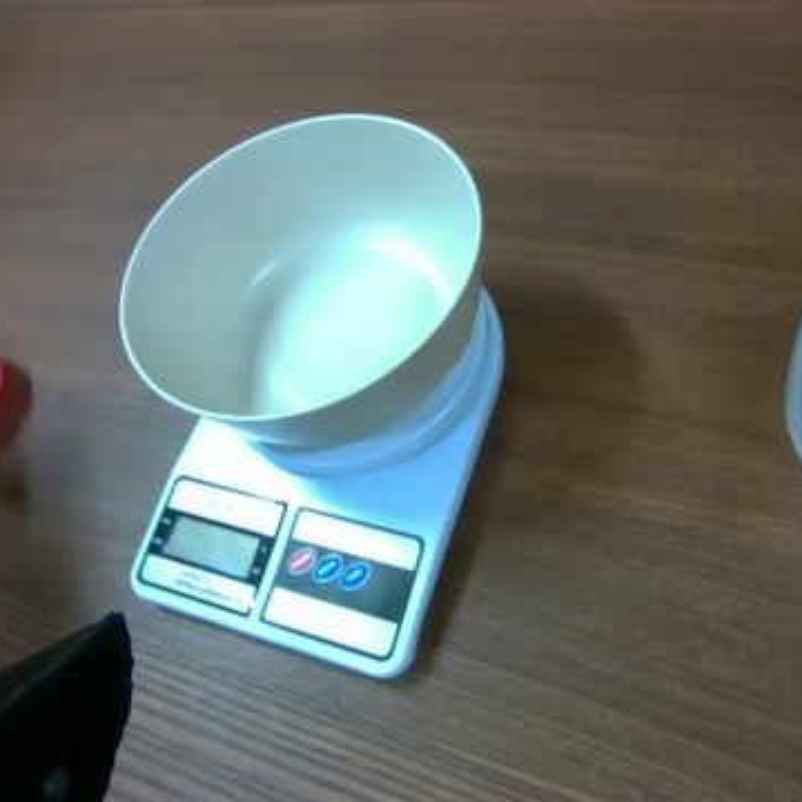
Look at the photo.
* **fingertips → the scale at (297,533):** 10 inches
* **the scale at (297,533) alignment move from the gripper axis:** 3 inches to the left, then 5 inches down
